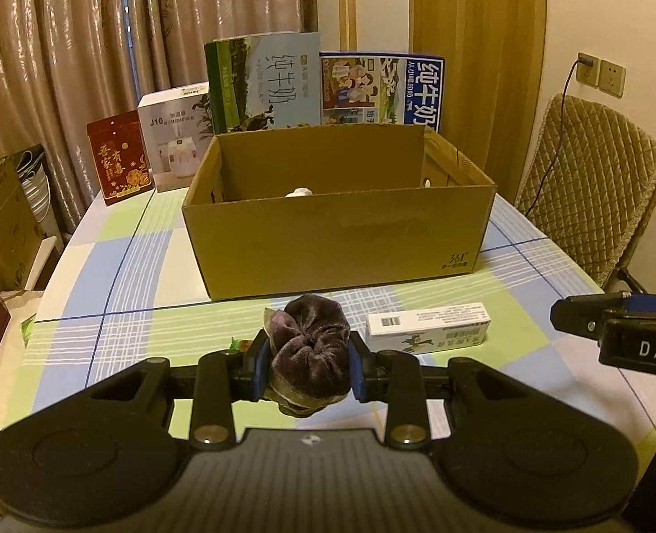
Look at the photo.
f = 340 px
- does the white humidifier box @ [171, 137] sit closer to the lens than the padded chair @ [590, 196] does
Return a boolean.
= true
- From the red box @ [116, 155], how far is the padded chair @ [590, 196], in m? Number only.
= 1.120
- Quick one: depth of the open cardboard box @ [337, 236], in m? Number only.
= 0.344
